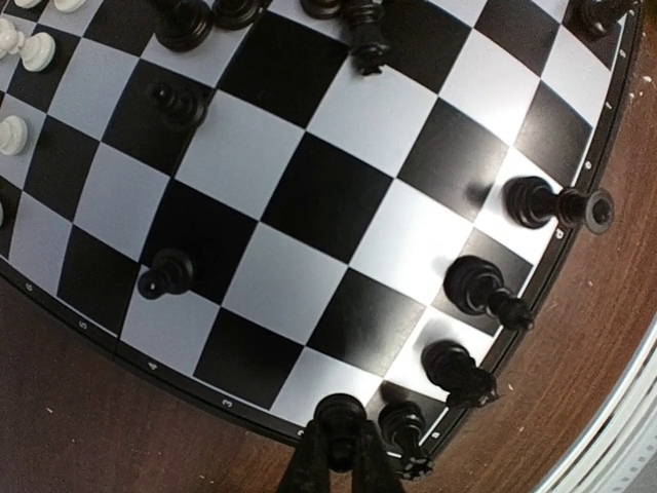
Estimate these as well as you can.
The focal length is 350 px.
How far does point [166, 416] lie from the point of view of this shot? Report lengths in mm. Digits only. -> 135
In this picture, how far from the camera is point [142, 37]? Report lengths in mm. Digits only. -> 89
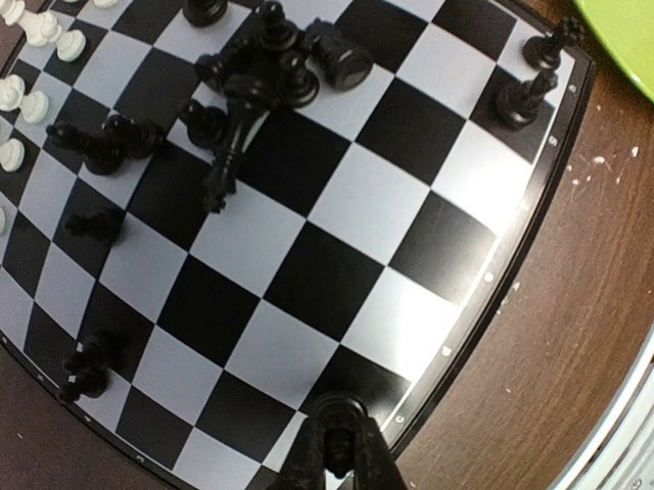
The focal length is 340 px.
How far does point [103, 165] lie from the point of view of this shot? Report lengths in mm. Digits only. -> 108
In this picture, how far from the camera is point [521, 440]? Report lengths in mm. Digits only. -> 139
